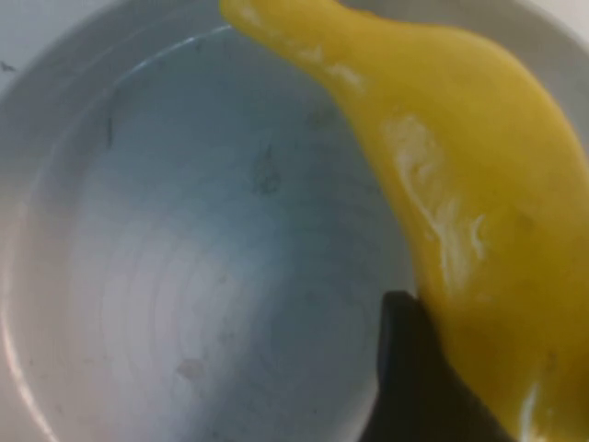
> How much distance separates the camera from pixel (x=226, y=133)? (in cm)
13.4
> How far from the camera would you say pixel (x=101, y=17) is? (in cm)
12.6
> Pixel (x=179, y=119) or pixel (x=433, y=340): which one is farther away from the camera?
pixel (x=179, y=119)
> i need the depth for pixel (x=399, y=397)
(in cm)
7.6
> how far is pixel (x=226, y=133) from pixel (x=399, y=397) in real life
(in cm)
8.0
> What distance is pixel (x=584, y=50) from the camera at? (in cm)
13.8
